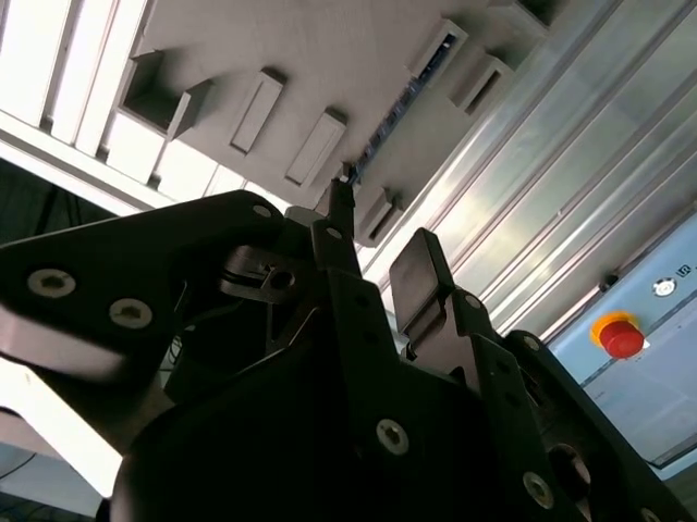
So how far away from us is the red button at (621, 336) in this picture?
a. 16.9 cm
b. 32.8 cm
b
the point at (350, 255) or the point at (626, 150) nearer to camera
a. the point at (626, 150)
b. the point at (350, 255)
b
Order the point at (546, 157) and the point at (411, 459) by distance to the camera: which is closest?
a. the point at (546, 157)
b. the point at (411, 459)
b
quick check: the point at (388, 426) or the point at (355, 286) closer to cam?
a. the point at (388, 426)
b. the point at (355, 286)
a
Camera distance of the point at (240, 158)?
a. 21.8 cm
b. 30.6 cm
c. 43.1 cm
b
